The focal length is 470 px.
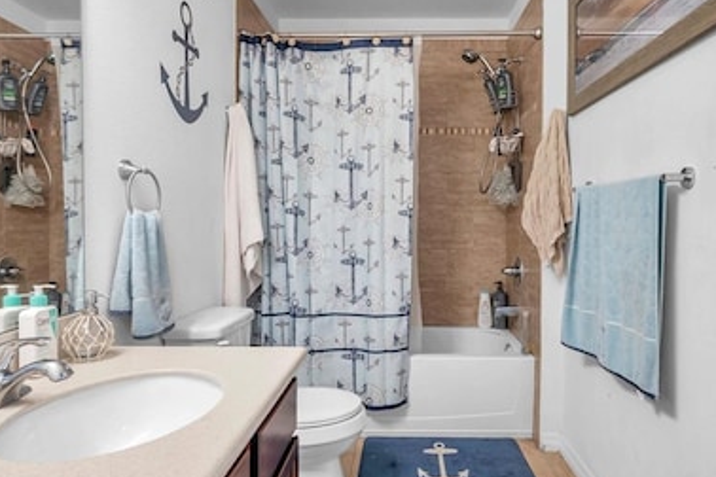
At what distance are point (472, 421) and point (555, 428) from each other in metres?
0.42

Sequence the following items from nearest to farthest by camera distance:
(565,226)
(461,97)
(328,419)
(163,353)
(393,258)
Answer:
(163,353), (328,419), (565,226), (393,258), (461,97)

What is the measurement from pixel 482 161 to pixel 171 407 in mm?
2544

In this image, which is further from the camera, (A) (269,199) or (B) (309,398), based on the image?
(A) (269,199)

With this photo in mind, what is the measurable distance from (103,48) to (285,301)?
1.46 m

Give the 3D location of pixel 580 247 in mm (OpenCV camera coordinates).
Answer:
(894, 33, 1811)

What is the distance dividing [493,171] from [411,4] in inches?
46.3

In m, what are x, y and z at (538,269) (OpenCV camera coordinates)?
(0.94, 0.16, 2.35)

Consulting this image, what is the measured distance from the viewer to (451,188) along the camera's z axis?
3.17 m

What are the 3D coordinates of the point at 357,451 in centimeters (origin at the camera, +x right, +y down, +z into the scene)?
(1, 107, 242)

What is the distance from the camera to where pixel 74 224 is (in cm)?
131

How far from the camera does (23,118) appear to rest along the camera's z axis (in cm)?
113

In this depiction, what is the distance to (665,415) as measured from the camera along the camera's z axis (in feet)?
4.48

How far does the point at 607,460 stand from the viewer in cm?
179

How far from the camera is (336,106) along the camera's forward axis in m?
2.48

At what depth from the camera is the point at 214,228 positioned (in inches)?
88.1

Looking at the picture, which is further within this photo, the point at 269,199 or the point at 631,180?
the point at 269,199

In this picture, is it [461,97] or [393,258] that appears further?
[461,97]

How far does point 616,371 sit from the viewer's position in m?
1.52

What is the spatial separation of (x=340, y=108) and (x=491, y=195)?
1.10 meters

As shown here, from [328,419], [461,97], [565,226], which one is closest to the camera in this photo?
[328,419]

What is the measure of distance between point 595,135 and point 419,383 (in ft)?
4.94

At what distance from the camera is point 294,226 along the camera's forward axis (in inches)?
98.4
